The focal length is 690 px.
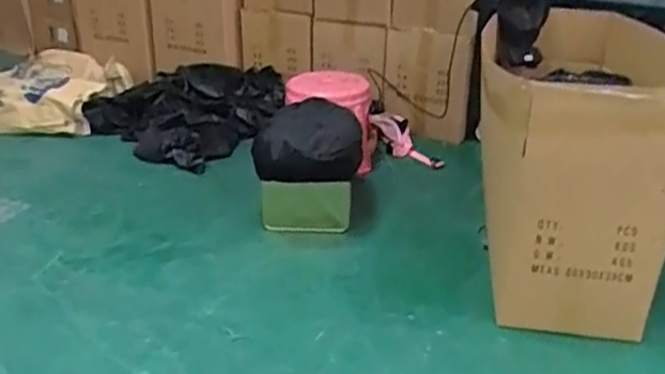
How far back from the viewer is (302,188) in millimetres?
1732

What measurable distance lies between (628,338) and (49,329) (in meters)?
1.217

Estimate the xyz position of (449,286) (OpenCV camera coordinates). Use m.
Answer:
(0.276, 0.236, 1.629)

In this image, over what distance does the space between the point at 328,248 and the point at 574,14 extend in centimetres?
88.9

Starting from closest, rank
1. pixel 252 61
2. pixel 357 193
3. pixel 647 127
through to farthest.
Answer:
1. pixel 647 127
2. pixel 357 193
3. pixel 252 61

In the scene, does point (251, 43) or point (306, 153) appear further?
point (251, 43)

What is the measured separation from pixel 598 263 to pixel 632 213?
11.9 centimetres

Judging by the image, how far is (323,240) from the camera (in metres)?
1.785

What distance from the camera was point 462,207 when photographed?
6.307 feet

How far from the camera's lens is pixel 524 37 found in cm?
181.5

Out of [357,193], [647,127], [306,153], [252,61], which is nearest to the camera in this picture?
[647,127]

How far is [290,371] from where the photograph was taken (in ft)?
4.262

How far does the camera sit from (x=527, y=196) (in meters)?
1.349

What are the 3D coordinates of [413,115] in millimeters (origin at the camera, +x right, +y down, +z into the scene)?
(273, -241, 2336)

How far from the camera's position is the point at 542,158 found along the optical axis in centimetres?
131.1

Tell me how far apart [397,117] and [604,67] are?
68.6 cm

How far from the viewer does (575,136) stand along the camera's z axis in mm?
1287

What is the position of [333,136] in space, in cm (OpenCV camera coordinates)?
(0.1, -13.5, 183.6)

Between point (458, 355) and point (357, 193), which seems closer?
point (458, 355)

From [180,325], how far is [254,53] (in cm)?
132.9

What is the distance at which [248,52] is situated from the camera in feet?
8.334

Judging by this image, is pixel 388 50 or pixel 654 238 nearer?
pixel 654 238

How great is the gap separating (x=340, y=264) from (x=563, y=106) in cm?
70.4
